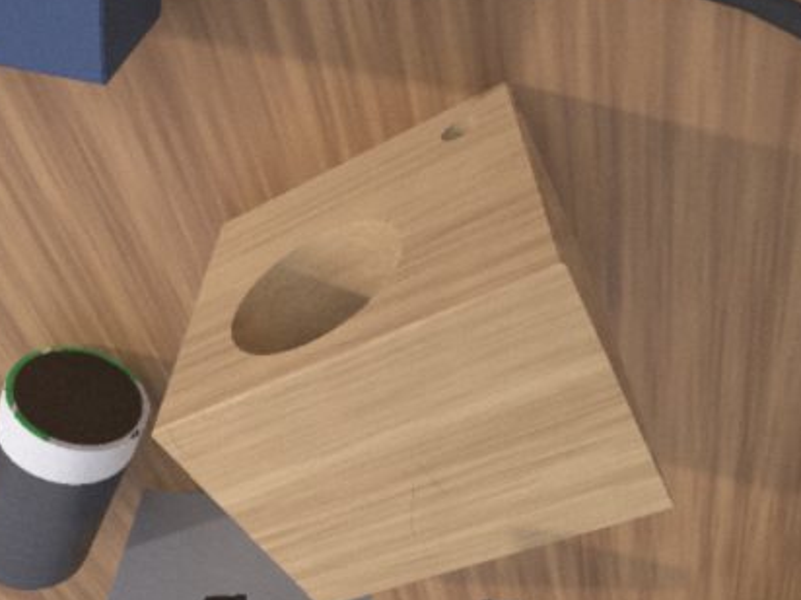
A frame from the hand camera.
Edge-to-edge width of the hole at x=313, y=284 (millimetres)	33 mm
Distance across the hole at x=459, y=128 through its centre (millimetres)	7 mm
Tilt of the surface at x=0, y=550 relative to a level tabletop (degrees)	17 degrees
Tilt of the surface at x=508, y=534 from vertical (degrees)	90 degrees
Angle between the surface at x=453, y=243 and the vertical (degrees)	0 degrees
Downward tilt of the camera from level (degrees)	55 degrees
